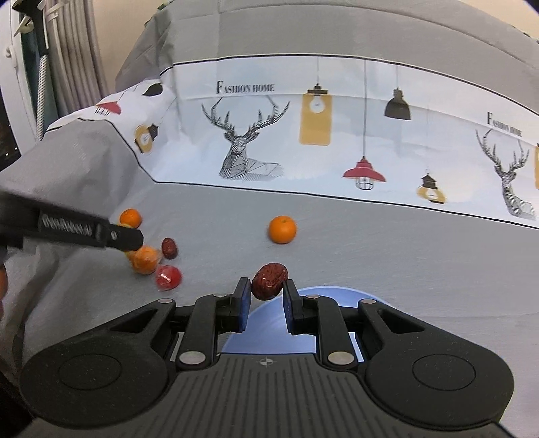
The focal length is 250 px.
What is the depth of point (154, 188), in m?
0.466
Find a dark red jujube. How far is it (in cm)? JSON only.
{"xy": [269, 281], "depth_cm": 14.5}
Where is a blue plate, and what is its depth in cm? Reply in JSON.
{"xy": [269, 333], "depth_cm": 24.0}
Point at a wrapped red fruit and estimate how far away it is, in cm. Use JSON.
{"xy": [168, 277], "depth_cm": 28.4}
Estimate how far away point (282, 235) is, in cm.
33.7
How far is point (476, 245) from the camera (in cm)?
30.5
